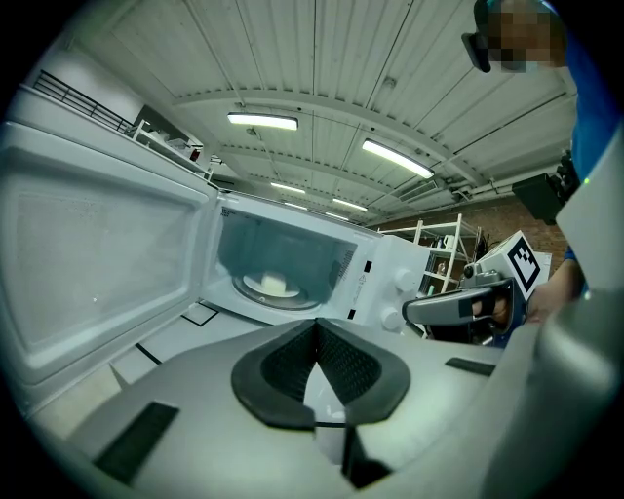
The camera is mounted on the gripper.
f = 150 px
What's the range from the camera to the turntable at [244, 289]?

That's 305 millimetres.

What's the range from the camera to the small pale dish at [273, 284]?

That's 348 millimetres.

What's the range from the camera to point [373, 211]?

That's 3920 millimetres.

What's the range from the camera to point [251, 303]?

That's 277 millimetres.

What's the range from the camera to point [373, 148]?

That's 1803 millimetres.

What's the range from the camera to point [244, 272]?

That's 441 millimetres.

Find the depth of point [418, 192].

2735 millimetres, roughly.

